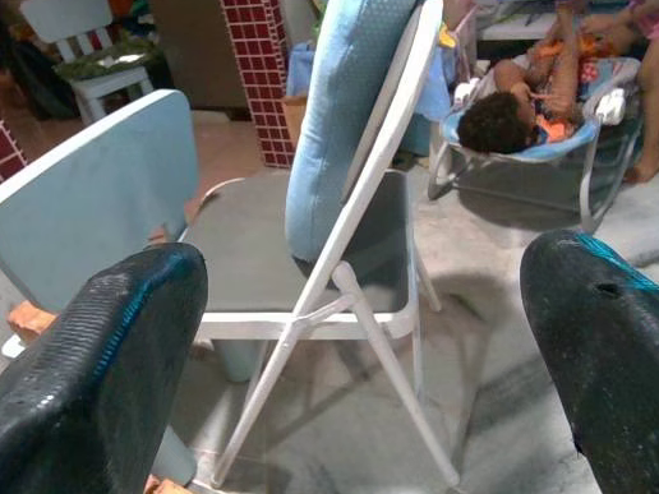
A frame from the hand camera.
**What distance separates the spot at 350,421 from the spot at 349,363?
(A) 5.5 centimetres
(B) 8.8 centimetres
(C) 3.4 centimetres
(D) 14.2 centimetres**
D

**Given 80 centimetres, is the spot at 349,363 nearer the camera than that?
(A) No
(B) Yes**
A

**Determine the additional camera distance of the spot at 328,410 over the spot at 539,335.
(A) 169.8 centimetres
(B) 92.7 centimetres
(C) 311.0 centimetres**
B

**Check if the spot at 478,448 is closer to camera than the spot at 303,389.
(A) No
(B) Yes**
B

